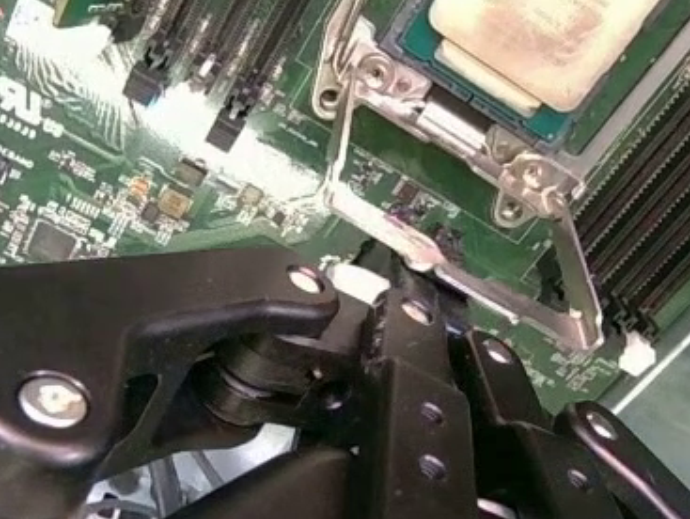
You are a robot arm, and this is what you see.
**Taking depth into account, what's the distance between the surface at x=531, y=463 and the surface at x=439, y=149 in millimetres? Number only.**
111

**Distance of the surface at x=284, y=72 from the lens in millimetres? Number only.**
182

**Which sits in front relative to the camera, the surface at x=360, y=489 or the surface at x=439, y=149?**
surface at x=360, y=489

